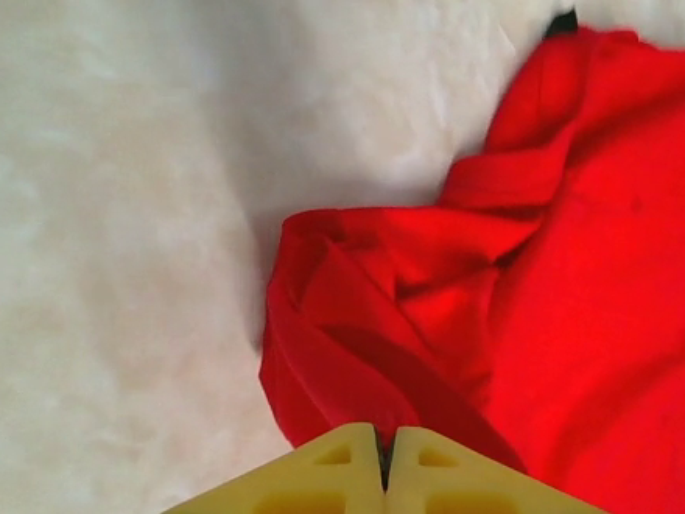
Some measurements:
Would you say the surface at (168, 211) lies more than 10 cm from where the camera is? yes
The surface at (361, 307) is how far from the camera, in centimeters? 23.3 cm
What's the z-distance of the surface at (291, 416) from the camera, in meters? 0.218 m
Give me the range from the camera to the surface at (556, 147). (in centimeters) 30.1 cm
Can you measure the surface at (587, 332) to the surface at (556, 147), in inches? 4.3 in
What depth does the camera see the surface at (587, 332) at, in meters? 0.340 m
